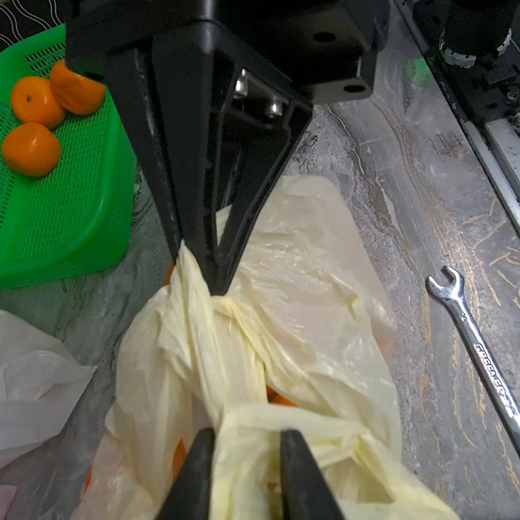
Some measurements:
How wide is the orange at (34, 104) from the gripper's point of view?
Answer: About 6.3cm.
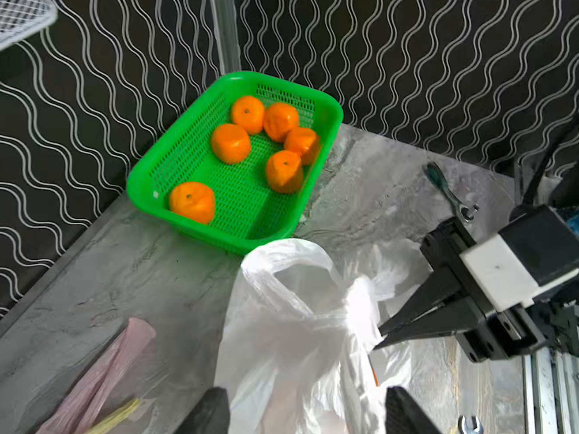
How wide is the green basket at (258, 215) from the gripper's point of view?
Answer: About 26.9cm.
